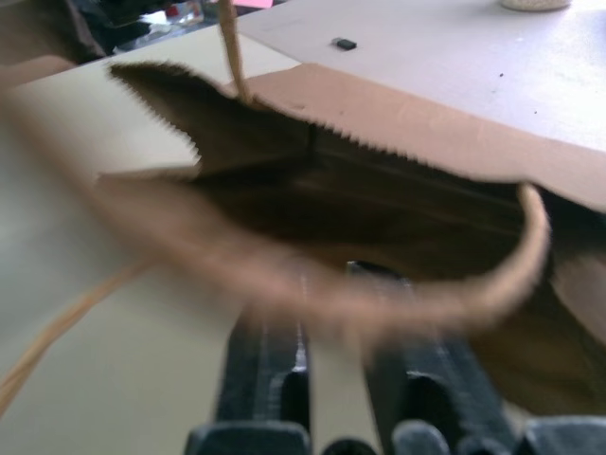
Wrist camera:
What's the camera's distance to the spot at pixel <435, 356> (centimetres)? Estimated at 6.5 centimetres.
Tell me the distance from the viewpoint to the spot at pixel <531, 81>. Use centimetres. Roughly 32.7 centimetres from the viewpoint.
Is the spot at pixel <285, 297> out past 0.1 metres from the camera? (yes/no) no
